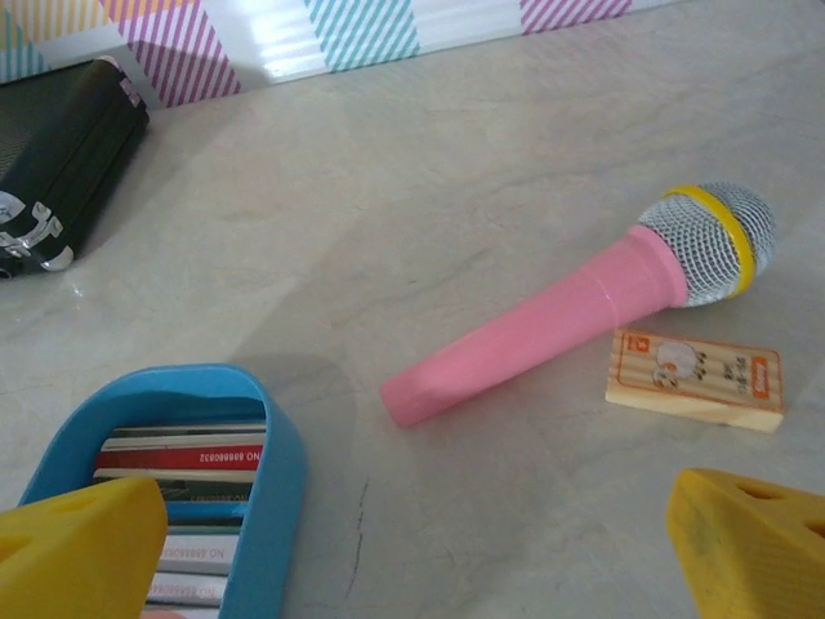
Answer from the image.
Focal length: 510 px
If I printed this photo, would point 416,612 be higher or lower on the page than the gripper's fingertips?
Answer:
In the photo, point 416,612 appears lower than the gripper's fingertips.
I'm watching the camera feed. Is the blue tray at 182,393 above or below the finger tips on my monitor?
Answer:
In the image, the blue tray at 182,393 is above the finger tips.
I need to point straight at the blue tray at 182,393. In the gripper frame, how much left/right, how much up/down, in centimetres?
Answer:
Move the gripper 10 cm to the left and 6 cm down.
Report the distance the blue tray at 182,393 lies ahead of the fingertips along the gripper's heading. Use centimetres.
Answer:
Close to 12 cm.
